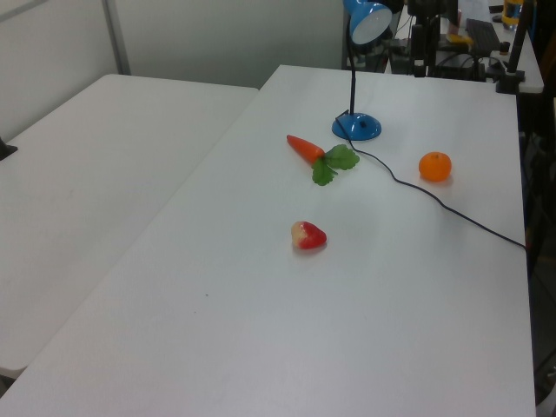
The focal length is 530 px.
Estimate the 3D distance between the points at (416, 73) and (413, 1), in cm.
13.3
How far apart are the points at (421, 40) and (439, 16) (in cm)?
13.0
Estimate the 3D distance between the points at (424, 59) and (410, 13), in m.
0.091
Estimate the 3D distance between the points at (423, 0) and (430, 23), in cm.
5.0
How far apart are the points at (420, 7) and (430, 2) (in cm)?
2.0
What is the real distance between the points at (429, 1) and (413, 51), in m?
0.093
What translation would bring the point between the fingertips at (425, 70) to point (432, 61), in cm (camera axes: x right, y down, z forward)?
2.2, -2.7, 2.8
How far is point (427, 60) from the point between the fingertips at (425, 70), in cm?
4.5
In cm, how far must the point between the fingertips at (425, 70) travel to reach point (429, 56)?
4.8
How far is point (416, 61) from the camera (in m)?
1.027
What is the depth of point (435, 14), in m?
0.997
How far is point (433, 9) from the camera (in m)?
0.992
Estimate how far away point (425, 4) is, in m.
0.990
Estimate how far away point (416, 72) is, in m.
1.037
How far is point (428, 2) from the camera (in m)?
0.986
